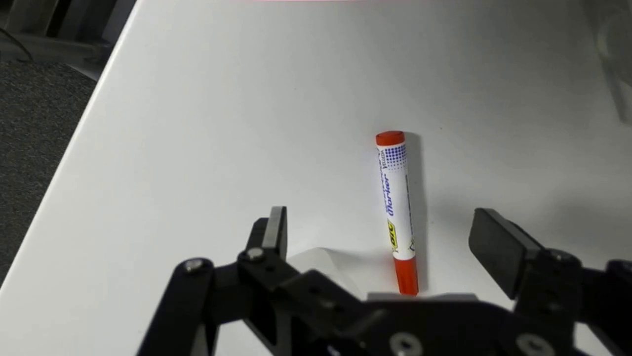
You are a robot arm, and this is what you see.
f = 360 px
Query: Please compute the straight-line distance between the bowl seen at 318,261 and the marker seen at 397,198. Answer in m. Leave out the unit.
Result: 0.081
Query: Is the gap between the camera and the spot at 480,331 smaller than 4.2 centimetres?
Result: no
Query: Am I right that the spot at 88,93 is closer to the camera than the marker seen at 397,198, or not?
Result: no
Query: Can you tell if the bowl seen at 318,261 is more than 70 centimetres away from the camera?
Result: no
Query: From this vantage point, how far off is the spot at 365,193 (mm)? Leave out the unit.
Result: 277
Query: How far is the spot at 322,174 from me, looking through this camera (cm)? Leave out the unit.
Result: 26.9
